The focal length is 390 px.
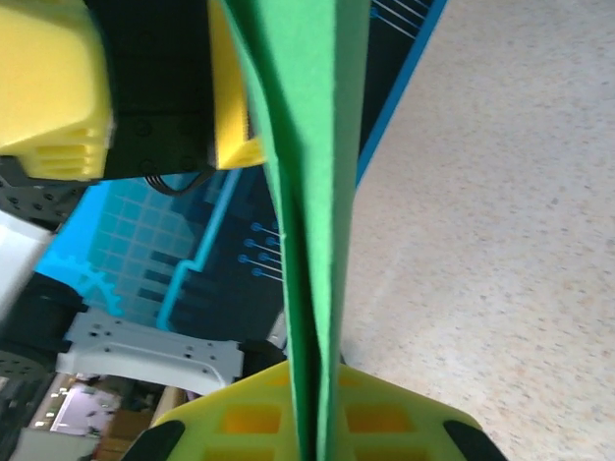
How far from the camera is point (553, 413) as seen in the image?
0.885ft

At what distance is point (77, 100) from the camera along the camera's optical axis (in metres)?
0.076

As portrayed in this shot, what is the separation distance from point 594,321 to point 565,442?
85 mm

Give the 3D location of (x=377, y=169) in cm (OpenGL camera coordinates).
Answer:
(12.0, 10.4, -66.0)

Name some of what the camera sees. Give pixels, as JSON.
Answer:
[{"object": "sheet", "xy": [306, 144]}]

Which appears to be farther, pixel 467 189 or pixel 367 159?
pixel 367 159

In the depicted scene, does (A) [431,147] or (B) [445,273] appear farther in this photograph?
(A) [431,147]

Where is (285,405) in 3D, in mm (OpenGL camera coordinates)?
(-4, -32, -69)

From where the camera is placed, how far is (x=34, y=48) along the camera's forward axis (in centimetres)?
7.4

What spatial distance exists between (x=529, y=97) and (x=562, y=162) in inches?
3.98

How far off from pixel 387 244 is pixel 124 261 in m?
0.506

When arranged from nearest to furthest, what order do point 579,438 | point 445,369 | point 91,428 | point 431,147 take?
point 579,438, point 445,369, point 431,147, point 91,428

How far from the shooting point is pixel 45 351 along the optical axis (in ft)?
1.259

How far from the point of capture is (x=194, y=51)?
5.87 inches

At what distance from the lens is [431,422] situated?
61mm

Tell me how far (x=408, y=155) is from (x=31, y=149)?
0.550 m

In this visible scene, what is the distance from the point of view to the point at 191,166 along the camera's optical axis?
15.9 centimetres

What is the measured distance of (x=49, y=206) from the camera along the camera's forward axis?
244mm
